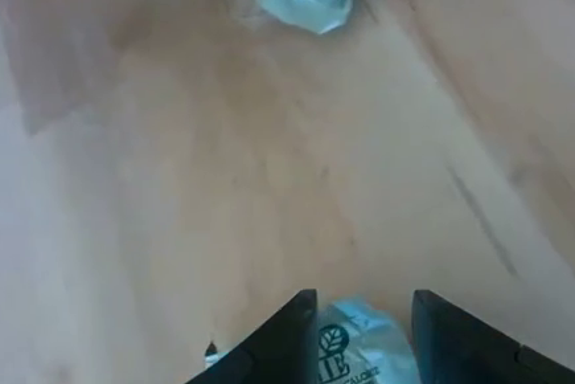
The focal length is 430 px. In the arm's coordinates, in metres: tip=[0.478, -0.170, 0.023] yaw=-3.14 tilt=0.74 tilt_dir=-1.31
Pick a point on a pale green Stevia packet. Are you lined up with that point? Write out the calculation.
Pale green Stevia packet: at (353, 374)
Spot straight below the gripper: (367, 308)
Offset right in the image ≈ -0.004 m
Offset up in the image ≈ -0.016 m
Image right, in the arm's axes = (cos(yaw), sin(yaw)) = (cos(-3.14), sin(-3.14)) = (-1.000, -0.002)
Image up, in the arm's axes = (-sin(yaw), cos(yaw)) = (0.002, -1.000)
Move = offset right × image right + offset up × image up = -0.004 × (-1.000, -0.002) + (-0.016) × (0.002, -1.000) = (0.004, 0.016) m
Goal = tip + move = (0.478, -0.170) + (0.004, 0.016) = (0.482, -0.154) m
Length of the move = √(0.004² + 0.016²) = 0.016 m
Lined up (within 0.02 m)? 0.016 < 0.02, so yes
